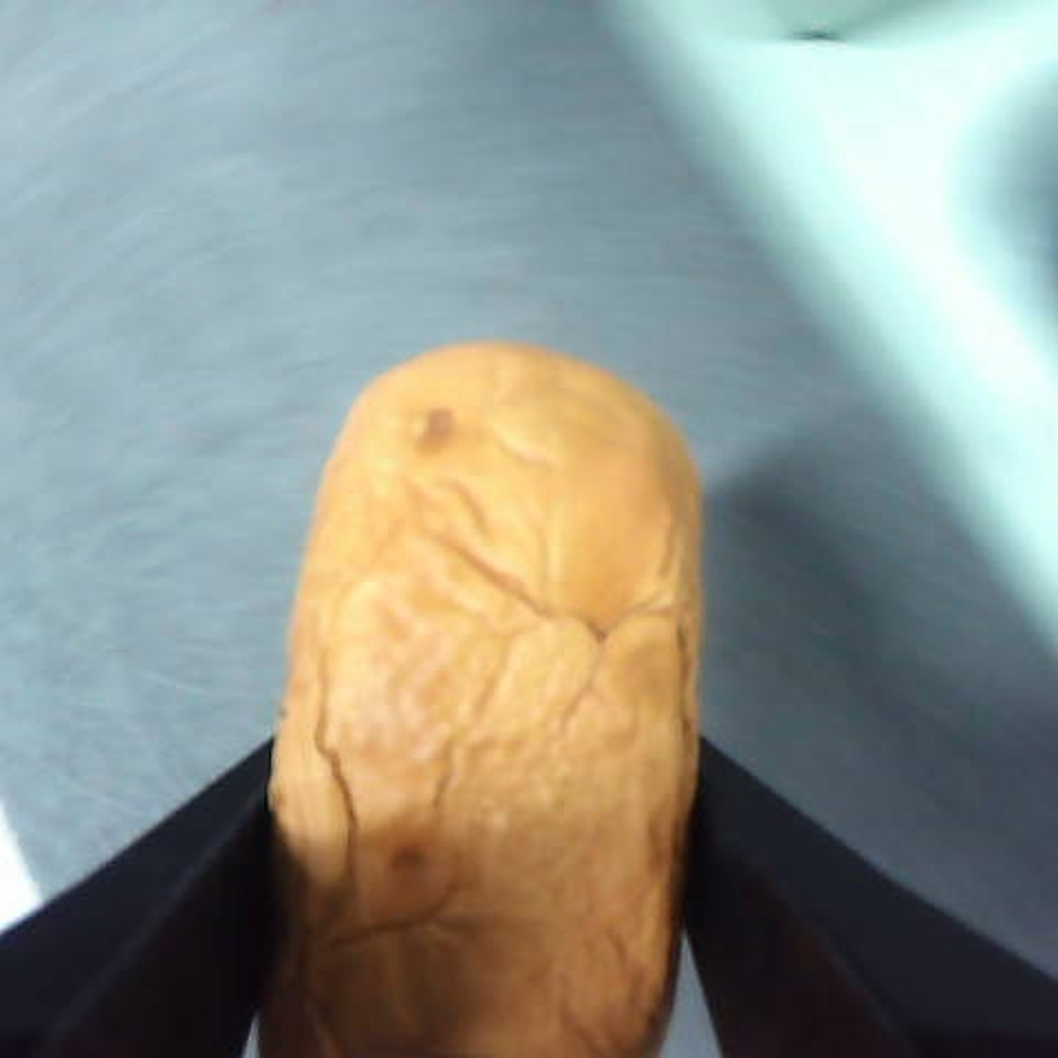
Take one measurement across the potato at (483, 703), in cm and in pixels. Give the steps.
Actual size ≈ 4.0 cm
Edges: (286, 696), (698, 711)
Size in pixels = √((698 − 286)² + (711 − 696)²) = 412 px
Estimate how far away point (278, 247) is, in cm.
24.2
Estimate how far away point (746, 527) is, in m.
0.214
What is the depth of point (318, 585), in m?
0.097
